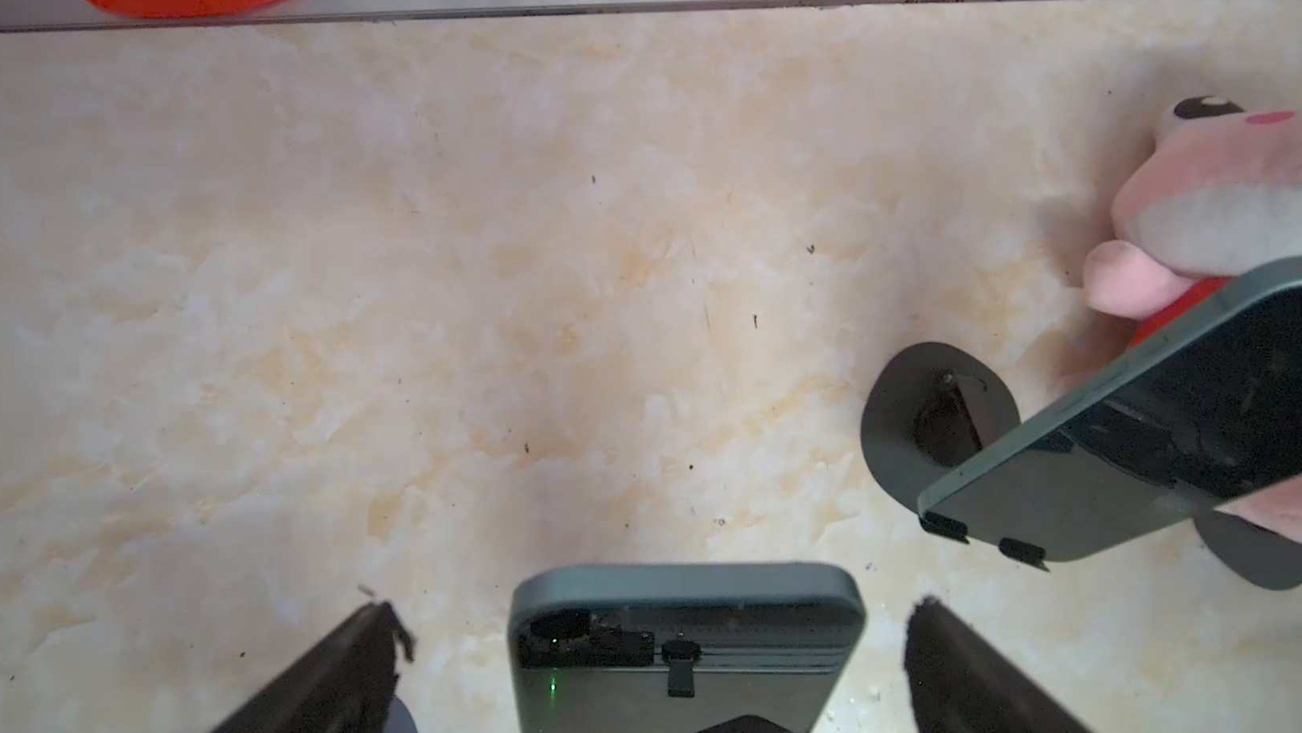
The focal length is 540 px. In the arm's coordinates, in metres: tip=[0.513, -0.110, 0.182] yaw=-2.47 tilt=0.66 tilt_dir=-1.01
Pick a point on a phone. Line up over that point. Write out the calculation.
Phone: at (652, 652)
Where the gripper would land: (643, 629)
Gap right in the image ≈ 0.002 m
Gap up in the image ≈ -0.007 m
Image right, in the arm's axes = (cos(yaw), sin(yaw)) = (cos(-2.47), sin(-2.47)) = (-0.783, -0.622)
Image up, in the arm's axes = (-sin(yaw), cos(yaw)) = (0.622, -0.783)
Move = gap right × image right + gap up × image up = 0.002 × (-0.783, -0.622) + (-0.007) × (0.622, -0.783) = (-0.006, 0.004) m
New position = tip + move = (0.513, -0.110) + (-0.006, 0.004) = (0.507, -0.106) m
Distance to move = √((-0.006)² + 0.004²) = 0.007 m
Lined up to begin with (within 0.02 m)? 0.007 < 0.02, so yes
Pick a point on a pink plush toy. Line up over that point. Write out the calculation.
Pink plush toy: at (1253, 188)
Where the gripper would land: (643, 629)
Gap right in the image ≈ 0.277 m
Gap up in the image ≈ 0.132 m
Image right, in the arm's axes = (cos(yaw), sin(yaw)) = (cos(-2.47), sin(-2.47)) = (-0.783, -0.622)
Image up, in the arm's axes = (-sin(yaw), cos(yaw)) = (0.622, -0.783)
Move = gap right × image right + gap up × image up = 0.277 × (-0.783, -0.622) + 0.132 × (0.622, -0.783) = (-0.135, -0.276) m
New position = tip + move = (0.513, -0.110) + (-0.135, -0.276) = (0.378, -0.386) m
Distance to move = √((-0.135)² + (-0.276)²) = 0.307 m
Lined up to begin with (within 0.02 m)? 0.307 ≥ 0.02, so no
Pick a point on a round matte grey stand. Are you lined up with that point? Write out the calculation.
Round matte grey stand: at (1268, 560)
Where the gripper would land: (643, 629)
Gap right in the image ≈ 0.346 m
Gap up in the image ≈ -0.029 m (as if seen from straight overhead; perspective puts the point's pixel above the landing spot)
Image right, in the arm's axes = (cos(yaw), sin(yaw)) = (cos(-2.47), sin(-2.47)) = (-0.783, -0.622)
Image up, in the arm's axes = (-sin(yaw), cos(yaw)) = (0.622, -0.783)
Move = gap right × image right + gap up × image up = 0.346 × (-0.783, -0.622) + (-0.029) × (0.622, -0.783) = (-0.289, -0.193) m
New position = tip + move = (0.513, -0.110) + (-0.289, -0.193) = (0.224, -0.303) m
Distance to move = √((-0.289)² + (-0.193)²) = 0.348 m
Lined up (within 0.02 m)? 0.348 ≥ 0.02, so no
